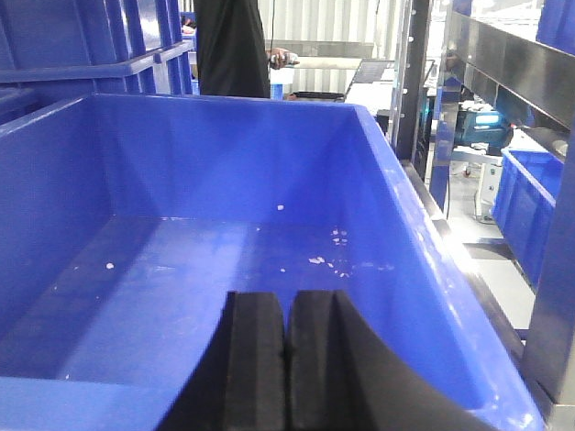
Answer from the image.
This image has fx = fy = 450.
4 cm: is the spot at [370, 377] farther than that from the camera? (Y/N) Y
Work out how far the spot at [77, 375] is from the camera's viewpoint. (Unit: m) The z-distance from the camera to the spot at [77, 375] is 0.371 m.
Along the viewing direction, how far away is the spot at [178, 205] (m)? Along the camera's viewing axis, the spot at [178, 205] is 0.617 m out.
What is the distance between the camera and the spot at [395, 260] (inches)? The range from the camera to the spot at [395, 260] is 11.2 in.
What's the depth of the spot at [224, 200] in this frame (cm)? The distance from the camera to the spot at [224, 200] is 61.2 cm.
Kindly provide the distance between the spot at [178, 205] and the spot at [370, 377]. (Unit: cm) As the crow flies, the spot at [178, 205] to the spot at [370, 377] is 56.1 cm.
